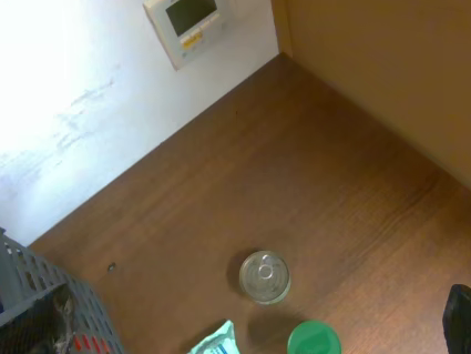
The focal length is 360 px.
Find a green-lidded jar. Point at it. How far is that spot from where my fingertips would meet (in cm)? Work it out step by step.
Where the fingertips would meet: pixel (262, 303), depth ≈ 9.5 cm
Green-lidded jar: pixel (314, 340), depth ≈ 43.7 cm
Forward = object depth − fingertip depth = 43.7 − 9.5 = 34.2 cm
Right of the fingertips ≈ 6.3 cm
Down from the fingertips ≈ 17.2 cm
Total distance = √(forward² + right² + down²) = √(34.2² + 6.3² + 17.2²) = 38.8 cm
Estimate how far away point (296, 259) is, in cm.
56.9
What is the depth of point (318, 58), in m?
0.690
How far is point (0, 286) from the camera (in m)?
0.316
